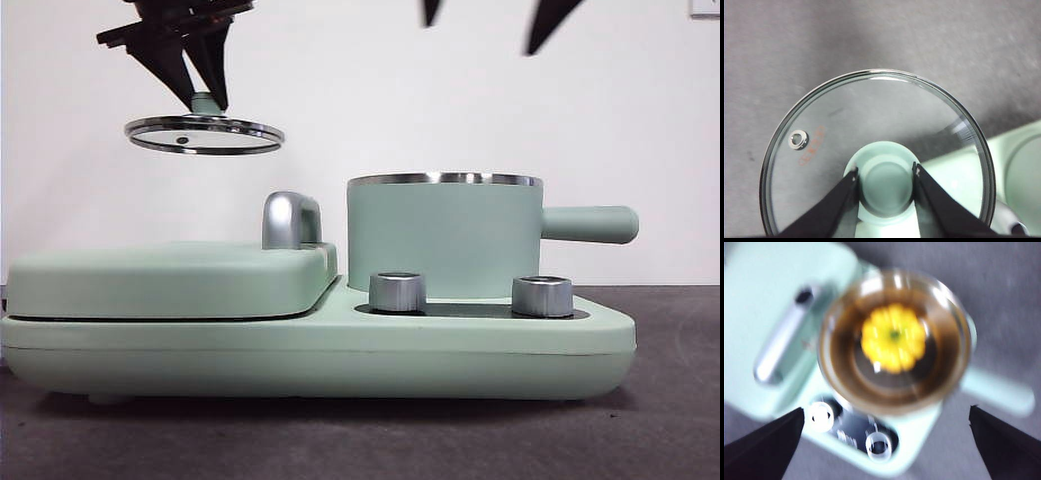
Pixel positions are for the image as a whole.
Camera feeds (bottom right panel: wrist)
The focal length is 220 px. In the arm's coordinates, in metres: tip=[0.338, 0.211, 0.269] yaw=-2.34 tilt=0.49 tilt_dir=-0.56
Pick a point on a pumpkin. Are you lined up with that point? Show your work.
Pumpkin: pixel (893, 337)
Where the gripper would land: (898, 400)
Gap right in the picture ≈ -0.007 m
Gap up in the picture ≈ 0.072 m
Picture right, in the arm's axes = (cos(yaw), sin(yaw)) = (cos(-2.34), sin(-2.34)) = (-0.696, -0.718)
Picture up, in the arm's axes = (-sin(yaw), cos(yaw)) = (0.718, -0.696)
Move = gap right · picture right + gap up · picture up = -0.007 · (-0.696, -0.718) + 0.072 · (0.718, -0.696) = (0.057, -0.045) m
Goal = tip + move = (0.338, 0.211) + (0.057, -0.045) = (0.395, 0.166) m
Distance to move = √(0.057² + (-0.045)²) = 0.073 m
Lined up (within 0.02 m)? 0.073 ≥ 0.02, so no
